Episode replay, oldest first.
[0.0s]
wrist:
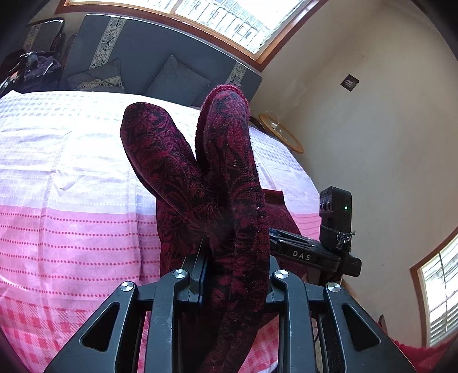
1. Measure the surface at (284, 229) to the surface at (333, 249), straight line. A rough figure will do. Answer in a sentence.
In the real scene, the surface at (284, 229) and the surface at (333, 249) are separated by 174 mm, point to point.
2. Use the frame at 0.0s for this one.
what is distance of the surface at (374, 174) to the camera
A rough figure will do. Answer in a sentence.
From where the picture was taken, the surface at (374, 174) is about 1185 mm away.
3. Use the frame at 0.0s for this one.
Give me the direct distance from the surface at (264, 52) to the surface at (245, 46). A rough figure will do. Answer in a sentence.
Between the surface at (264, 52) and the surface at (245, 46), the distance is 187 mm.
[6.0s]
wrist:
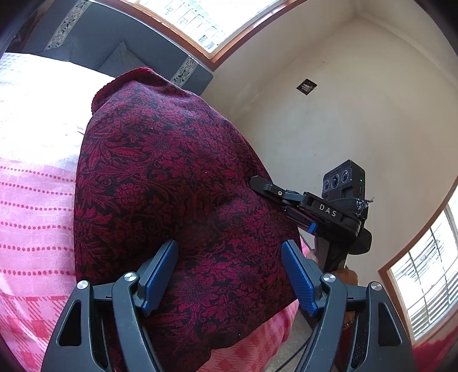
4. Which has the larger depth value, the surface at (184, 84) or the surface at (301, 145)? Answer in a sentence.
Between the surface at (184, 84) and the surface at (301, 145), the object deeper in the scene is the surface at (301, 145).
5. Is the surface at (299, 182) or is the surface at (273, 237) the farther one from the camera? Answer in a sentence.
Comparing the surface at (299, 182) with the surface at (273, 237), the object at greater depth is the surface at (299, 182).
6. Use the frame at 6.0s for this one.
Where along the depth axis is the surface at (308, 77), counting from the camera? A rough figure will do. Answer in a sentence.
In camera coordinates, the surface at (308, 77) has a depth of 1544 mm.
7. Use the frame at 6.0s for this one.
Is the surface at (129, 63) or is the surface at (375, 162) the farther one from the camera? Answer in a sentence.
Of the surface at (129, 63) and the surface at (375, 162), the more remote from the camera is the surface at (375, 162).
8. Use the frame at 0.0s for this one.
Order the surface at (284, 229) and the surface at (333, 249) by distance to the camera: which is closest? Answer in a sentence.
The nearer to the camera, of the surface at (284, 229) and the surface at (333, 249), is the surface at (333, 249).
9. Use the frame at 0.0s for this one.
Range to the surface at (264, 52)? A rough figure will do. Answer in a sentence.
The surface at (264, 52) lies at roughly 1275 mm from the camera.
